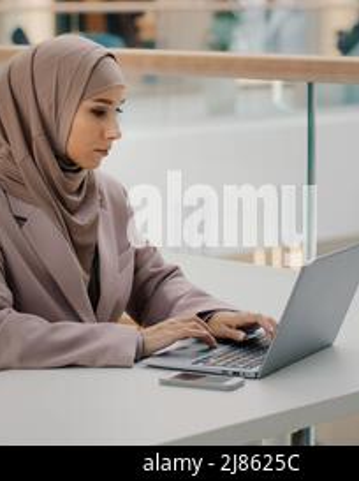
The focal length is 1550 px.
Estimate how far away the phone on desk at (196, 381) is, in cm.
229.3
